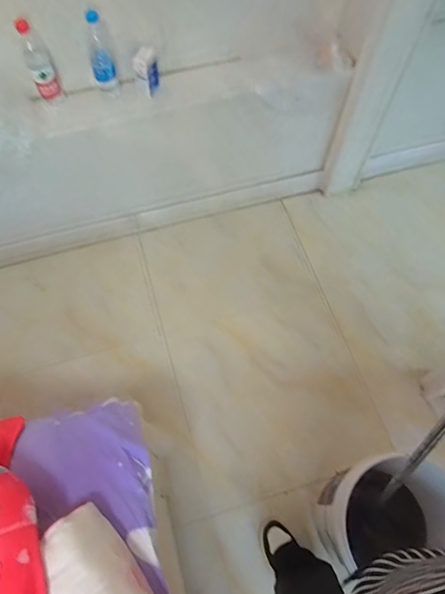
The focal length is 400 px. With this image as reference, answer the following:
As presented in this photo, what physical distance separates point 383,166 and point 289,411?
3.461 ft

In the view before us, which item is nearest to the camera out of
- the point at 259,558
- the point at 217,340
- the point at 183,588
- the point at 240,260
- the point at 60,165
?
the point at 183,588

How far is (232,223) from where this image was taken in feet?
5.272

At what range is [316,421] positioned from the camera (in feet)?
4.193

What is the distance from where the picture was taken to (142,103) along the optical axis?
1.157 meters

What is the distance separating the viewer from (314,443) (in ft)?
4.095

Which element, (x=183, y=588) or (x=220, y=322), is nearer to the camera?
(x=183, y=588)

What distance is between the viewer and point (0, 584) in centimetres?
51.2

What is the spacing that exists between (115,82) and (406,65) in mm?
913

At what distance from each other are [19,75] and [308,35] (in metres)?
0.827

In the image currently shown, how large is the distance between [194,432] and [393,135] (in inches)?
51.82

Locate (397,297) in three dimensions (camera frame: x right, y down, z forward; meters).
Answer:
(0.638, 0.002, 1.479)

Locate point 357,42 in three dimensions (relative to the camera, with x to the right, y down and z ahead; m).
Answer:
(0.407, -0.768, 1.252)

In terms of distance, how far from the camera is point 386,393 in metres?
1.323

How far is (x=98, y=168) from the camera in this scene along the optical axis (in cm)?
128.8

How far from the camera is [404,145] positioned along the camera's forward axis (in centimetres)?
161.9

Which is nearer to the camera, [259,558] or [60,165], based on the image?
[259,558]

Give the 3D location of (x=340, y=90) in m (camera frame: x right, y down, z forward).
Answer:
(0.375, -0.656, 1.312)

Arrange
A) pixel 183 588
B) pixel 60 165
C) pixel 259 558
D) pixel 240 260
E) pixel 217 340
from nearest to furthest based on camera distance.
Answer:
pixel 183 588
pixel 259 558
pixel 60 165
pixel 217 340
pixel 240 260

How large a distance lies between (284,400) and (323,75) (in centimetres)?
103.3

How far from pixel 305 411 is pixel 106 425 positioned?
2.456 feet

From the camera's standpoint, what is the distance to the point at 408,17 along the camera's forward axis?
1172mm
